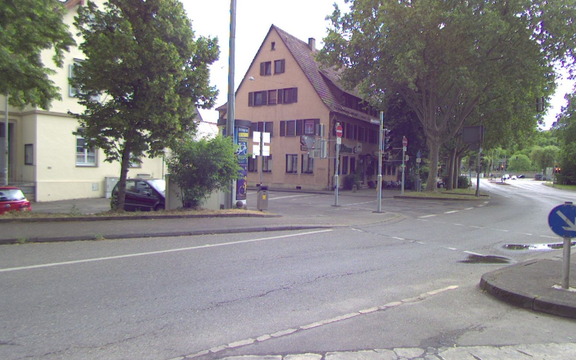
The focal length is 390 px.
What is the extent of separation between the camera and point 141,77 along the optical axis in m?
9.96

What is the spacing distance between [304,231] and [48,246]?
555 cm

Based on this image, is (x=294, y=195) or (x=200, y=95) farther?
(x=294, y=195)

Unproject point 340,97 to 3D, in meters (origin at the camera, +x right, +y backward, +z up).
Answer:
(5.70, -42.16, 8.71)

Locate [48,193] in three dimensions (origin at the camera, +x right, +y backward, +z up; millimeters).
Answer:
(-12884, -20770, -714)

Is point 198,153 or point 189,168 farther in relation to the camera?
point 189,168

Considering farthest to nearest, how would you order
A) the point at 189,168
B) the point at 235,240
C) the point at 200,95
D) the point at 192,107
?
the point at 192,107, the point at 189,168, the point at 200,95, the point at 235,240

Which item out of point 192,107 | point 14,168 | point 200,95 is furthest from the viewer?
point 14,168

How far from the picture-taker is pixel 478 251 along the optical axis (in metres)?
8.00

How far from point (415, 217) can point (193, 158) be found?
26.2 ft

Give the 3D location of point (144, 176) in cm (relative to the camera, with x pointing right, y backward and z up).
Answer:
(-926, -2480, 21)

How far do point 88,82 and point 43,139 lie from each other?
13267 millimetres

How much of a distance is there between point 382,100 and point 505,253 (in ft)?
100

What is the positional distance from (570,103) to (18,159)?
286 ft

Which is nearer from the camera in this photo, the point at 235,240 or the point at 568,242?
the point at 235,240

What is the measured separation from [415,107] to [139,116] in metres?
28.8

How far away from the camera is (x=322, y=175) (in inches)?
1285

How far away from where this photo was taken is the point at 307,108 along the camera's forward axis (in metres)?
33.3

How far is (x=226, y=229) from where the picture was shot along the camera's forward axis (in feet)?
31.3

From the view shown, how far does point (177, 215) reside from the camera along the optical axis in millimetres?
10843

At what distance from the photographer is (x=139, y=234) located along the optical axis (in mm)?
8455

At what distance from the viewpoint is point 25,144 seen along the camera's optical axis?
21628 millimetres

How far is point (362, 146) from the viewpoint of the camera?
3900cm
